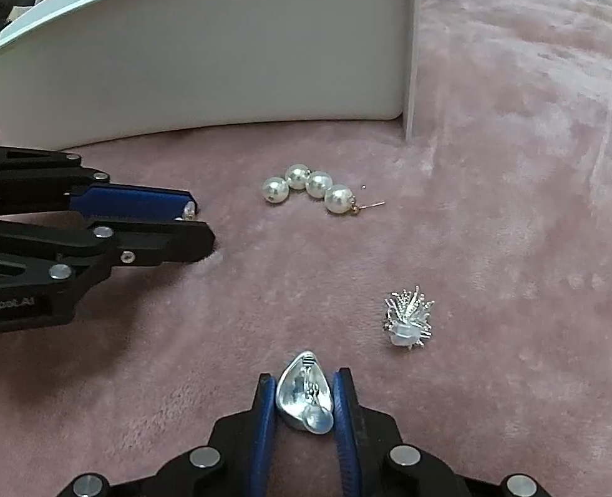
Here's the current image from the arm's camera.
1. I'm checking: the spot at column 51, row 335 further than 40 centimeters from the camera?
no
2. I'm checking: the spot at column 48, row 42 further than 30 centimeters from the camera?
no
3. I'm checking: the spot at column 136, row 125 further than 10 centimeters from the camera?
yes
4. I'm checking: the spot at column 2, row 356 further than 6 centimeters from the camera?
yes
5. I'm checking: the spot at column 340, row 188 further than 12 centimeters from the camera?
yes
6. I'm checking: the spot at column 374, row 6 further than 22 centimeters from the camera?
no
